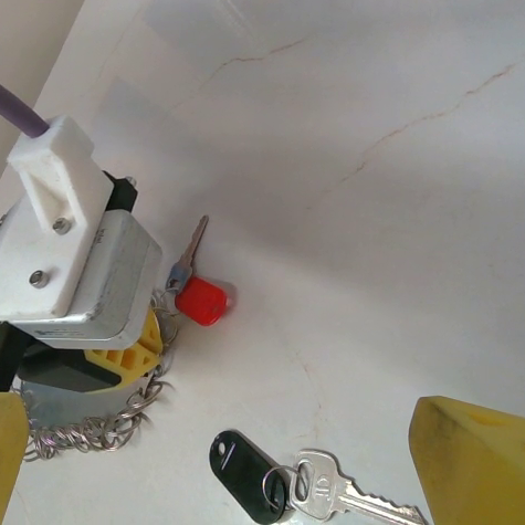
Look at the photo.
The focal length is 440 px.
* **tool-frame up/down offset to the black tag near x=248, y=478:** down 10 cm
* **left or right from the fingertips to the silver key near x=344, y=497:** right
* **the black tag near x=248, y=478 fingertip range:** 12 cm
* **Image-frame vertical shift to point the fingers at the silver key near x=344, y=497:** down
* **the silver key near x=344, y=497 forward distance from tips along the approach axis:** 4 cm
